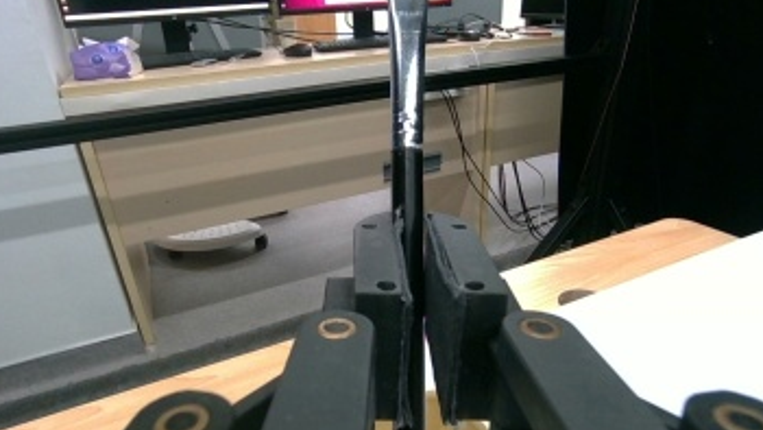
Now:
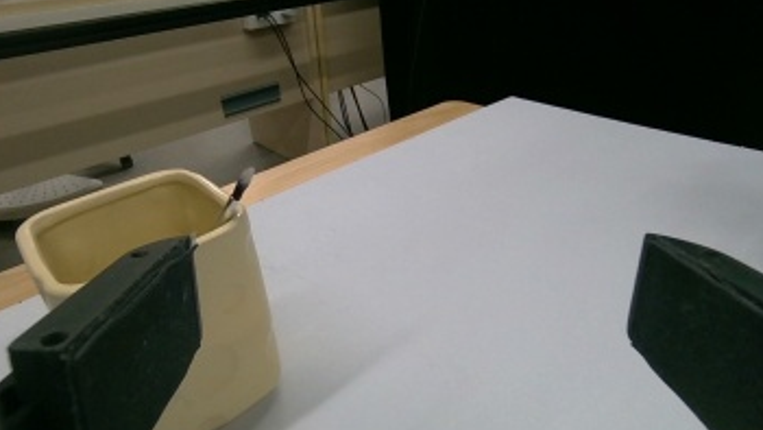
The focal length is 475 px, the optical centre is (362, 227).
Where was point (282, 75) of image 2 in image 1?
[445, 145]
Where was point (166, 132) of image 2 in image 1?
[329, 191]
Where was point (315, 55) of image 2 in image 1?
[481, 128]
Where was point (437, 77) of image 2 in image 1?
[618, 162]
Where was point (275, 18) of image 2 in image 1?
[450, 91]
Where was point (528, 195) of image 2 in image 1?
out of view
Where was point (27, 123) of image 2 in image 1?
[213, 173]
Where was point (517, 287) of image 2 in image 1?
out of view
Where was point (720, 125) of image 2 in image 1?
out of view
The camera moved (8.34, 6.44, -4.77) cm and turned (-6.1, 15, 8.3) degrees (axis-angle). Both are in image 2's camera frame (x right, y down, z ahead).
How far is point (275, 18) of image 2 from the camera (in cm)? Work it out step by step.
Same point in image 1: (450, 91)
Lens distortion: small
Without the rotation = (450, 91) rotated by (6.1, -15, -8.3) degrees = (301, 33)
Shift in x = 301 - 275 = 26 px
Pixels from centre = 301 - 362 = -61 px
Depth = (focal length · move right - pixels from centre · move ahead) / shift = (475 · 8.34 - (-61) · (-4.77)) / 26 = (3961.5 - 290.97) / 26 = 3670.53 / 26 = 141.2 cm
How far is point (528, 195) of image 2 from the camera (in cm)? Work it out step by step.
Same point in image 1: out of view, so can't triangulate
Estimated depth ≈ 42.1 cm
